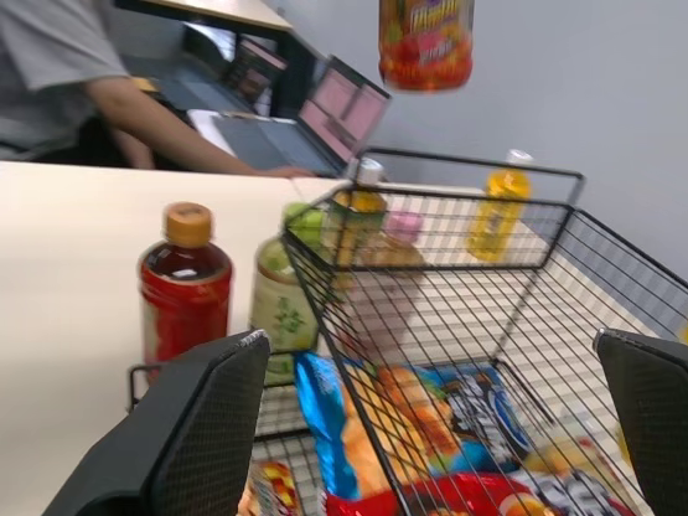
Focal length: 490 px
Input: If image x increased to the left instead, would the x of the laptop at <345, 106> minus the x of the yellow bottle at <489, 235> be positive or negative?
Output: positive
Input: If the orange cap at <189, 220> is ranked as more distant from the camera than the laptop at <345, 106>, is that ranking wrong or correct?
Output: wrong
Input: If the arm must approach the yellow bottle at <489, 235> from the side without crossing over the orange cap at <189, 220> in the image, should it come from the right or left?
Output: right
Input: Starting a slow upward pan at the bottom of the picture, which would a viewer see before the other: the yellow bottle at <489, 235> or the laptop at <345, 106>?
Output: the yellow bottle
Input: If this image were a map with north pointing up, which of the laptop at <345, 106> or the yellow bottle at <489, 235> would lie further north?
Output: the laptop
